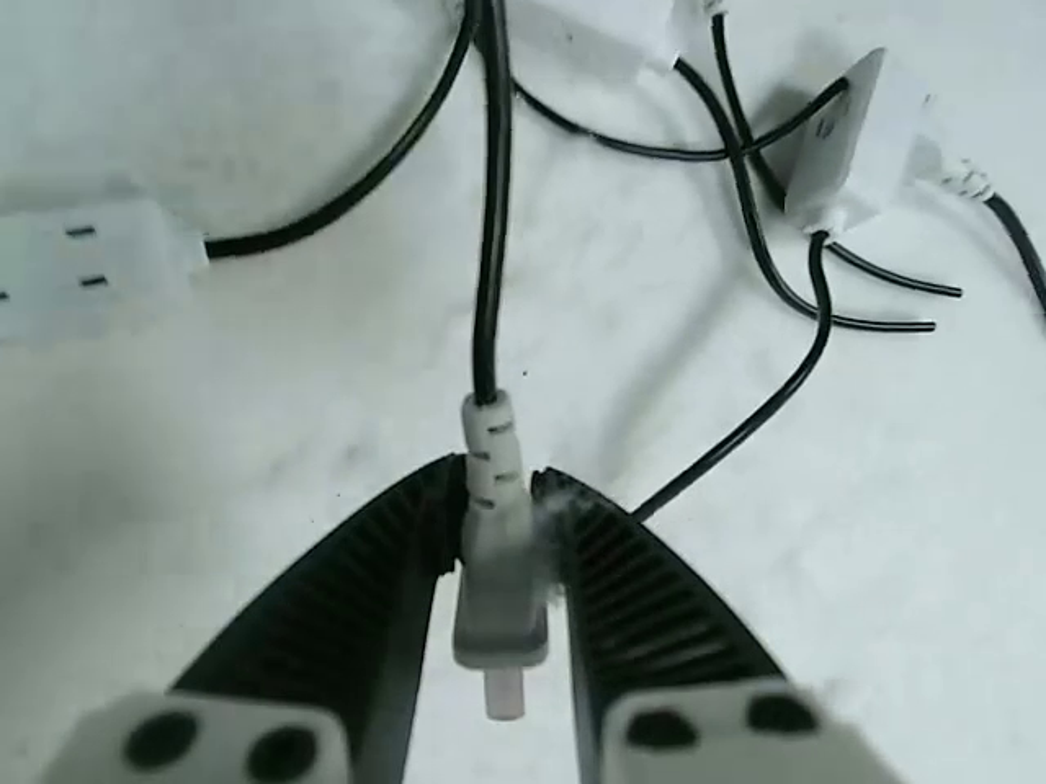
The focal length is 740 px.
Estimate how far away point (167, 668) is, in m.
0.192
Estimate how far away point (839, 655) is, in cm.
22.9
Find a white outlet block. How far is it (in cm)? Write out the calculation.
Position in the image: (82, 262)
Endpoints: (90, 203), (107, 323)
Apparent span = √((107 - 90)² + (323 - 203)²) = 121 px
Physical span ≈ 3.1 cm
Depth = focal length · physical span / apparent span = 740 · 3.1 / 121 = 19.0 cm
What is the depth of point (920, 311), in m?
0.242
